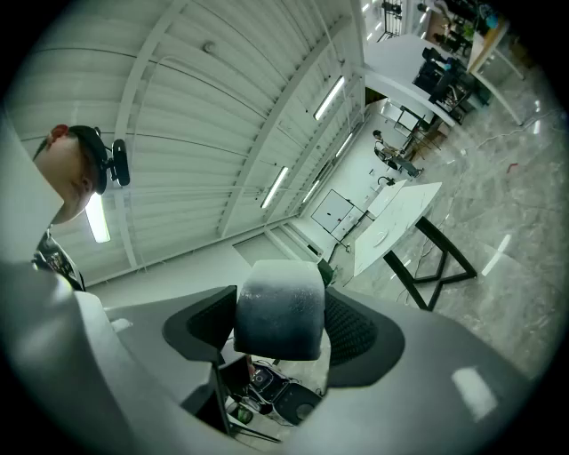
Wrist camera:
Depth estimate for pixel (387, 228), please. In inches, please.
About 31.3 inches from the camera.

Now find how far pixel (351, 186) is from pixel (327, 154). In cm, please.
About 156.7 centimetres apart.

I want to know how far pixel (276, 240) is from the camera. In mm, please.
Its depth is about 4679 millimetres.

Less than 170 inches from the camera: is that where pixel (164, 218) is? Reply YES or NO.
YES

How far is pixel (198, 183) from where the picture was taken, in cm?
About 191.8 centimetres.

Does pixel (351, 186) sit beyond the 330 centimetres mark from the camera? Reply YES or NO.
YES

